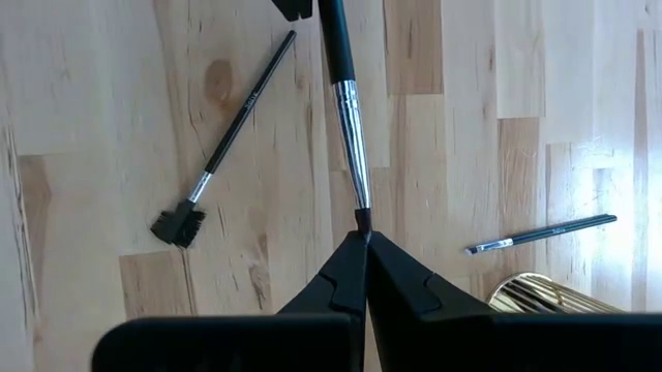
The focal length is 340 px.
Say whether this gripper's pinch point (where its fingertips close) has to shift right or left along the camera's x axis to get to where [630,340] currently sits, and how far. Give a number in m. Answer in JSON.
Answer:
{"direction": "right", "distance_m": 0.020}

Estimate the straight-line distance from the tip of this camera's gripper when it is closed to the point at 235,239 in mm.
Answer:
133

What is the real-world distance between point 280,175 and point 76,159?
4.68 inches

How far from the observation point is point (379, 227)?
239 millimetres

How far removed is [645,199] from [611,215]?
0.04 m

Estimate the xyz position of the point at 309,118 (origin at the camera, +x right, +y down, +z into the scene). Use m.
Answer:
(-0.018, -0.045, 0.222)

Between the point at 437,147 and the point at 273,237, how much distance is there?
5.21 inches

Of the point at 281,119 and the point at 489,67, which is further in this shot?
the point at 489,67

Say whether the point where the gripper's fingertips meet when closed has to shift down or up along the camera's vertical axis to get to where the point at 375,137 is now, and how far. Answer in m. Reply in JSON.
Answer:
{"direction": "up", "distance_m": 0.052}

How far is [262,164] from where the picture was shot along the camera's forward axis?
0.713 ft

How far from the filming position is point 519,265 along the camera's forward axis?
0.27 metres

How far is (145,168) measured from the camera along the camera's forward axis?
202 millimetres

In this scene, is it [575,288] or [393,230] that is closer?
[393,230]

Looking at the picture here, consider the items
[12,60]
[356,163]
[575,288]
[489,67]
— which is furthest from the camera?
[575,288]

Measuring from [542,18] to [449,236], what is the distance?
0.18 meters

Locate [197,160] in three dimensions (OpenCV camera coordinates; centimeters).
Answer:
(-8.8, -1.6, 20.8)

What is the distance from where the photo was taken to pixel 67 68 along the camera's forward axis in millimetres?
189

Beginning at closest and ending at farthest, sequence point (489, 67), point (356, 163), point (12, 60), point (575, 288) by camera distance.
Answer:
point (356, 163)
point (12, 60)
point (489, 67)
point (575, 288)

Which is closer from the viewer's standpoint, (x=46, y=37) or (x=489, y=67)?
(x=46, y=37)

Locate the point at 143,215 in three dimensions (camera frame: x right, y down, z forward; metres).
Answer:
(-0.119, 0.018, 0.203)

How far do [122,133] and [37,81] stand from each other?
0.166ft

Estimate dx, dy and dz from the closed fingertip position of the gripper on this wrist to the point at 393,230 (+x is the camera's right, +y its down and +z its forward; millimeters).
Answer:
(30, 14, 132)

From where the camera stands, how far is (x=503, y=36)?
9.83 inches

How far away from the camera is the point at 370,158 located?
233mm

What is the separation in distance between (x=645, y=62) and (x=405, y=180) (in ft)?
0.78

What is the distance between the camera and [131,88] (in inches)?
7.76

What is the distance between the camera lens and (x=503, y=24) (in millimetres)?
249
